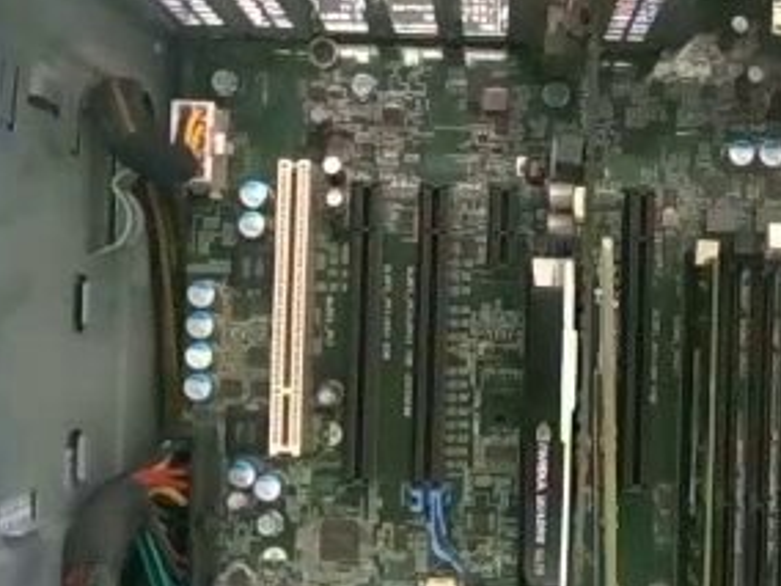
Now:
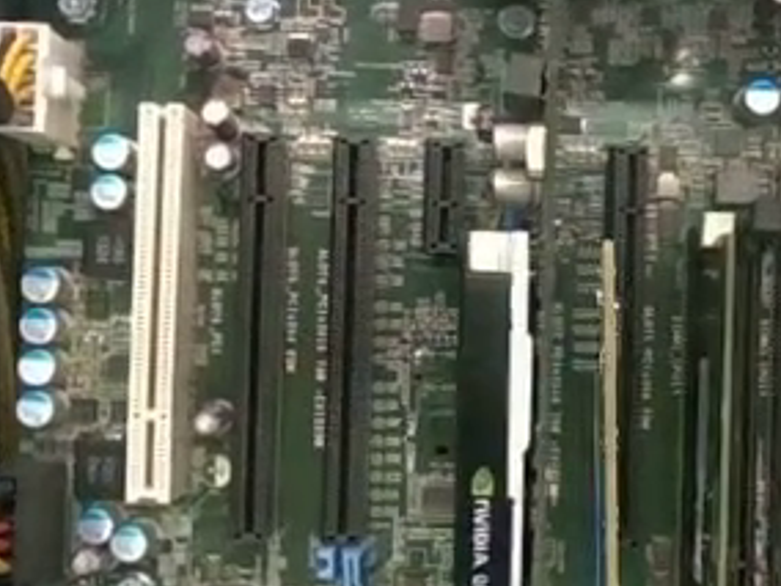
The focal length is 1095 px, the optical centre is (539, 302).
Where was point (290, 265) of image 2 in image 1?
[385, 278]
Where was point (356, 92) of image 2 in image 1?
[434, 148]
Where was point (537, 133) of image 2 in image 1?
[580, 191]
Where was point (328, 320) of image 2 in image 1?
[415, 320]
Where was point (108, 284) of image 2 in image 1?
[249, 293]
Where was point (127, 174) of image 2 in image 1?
[266, 211]
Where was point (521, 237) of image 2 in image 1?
[568, 262]
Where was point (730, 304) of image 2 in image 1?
[715, 308]
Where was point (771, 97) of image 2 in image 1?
[747, 152]
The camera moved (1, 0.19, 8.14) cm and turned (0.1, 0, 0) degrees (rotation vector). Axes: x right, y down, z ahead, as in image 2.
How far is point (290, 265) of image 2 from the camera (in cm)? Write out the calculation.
Same point in image 1: (385, 278)
Lens distortion: small
With the camera's turn undone = (385, 278) rotated by (-0.1, 0, 0) degrees = (385, 280)
Parallax in x = 385 - 290 = 95 px
Pixels from centre = 385 - 539 = -154 px
Depth = (focal length × move right - pixels from centre × move ahead) / parallax = (1095 × 1 - (-154) × 8.14) / 95 = (1095 - (-1253.56)) / 95 = 2348.56 / 95 = 24.7 cm
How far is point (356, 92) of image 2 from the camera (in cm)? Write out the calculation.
Same point in image 1: (434, 148)
Lens distortion: small
With the camera's turn undone = (434, 148) rotated by (-0.1, 0, 0) degrees = (434, 150)
Parallax in x = 434 - 356 = 78 px
Pixels from centre = 434 - 539 = -105 px
Depth = (focal length × move right - pixels from centre × move ahead) / parallax = (1095 × 1 - (-105) × 8.14) / 78 = (1095 - (-854.7)) / 78 = 1949.7 / 78 = 25.0 cm
